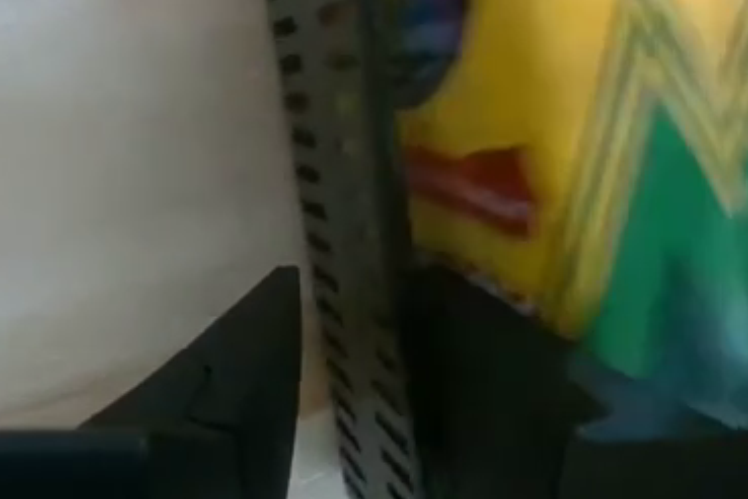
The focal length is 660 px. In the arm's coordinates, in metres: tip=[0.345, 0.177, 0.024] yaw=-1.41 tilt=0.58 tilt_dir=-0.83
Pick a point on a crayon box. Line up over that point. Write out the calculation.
Crayon box: at (605, 102)
Where the gripper would land: (365, 283)
Gap right in the picture ≈ 0.009 m
Gap up in the picture ≈ 0.028 m
Picture right, in the arm's axes = (cos(yaw), sin(yaw)) = (cos(-1.41), sin(-1.41)) = (0.160, -0.987)
Picture up, in the arm's axes = (-sin(yaw), cos(yaw)) = (0.987, 0.160)
Move = gap right × picture right + gap up × picture up = 0.009 × (0.160, -0.987) + 0.028 × (0.987, 0.160) = (0.029, -0.004) m
New position = tip + move = (0.345, 0.177) + (0.029, -0.004) = (0.374, 0.173) m
Length of the move = √(0.029² + (-0.004)²) = 0.029 m
Lined up before moving (within 0.02 m)? 0.029 ≥ 0.02, so no
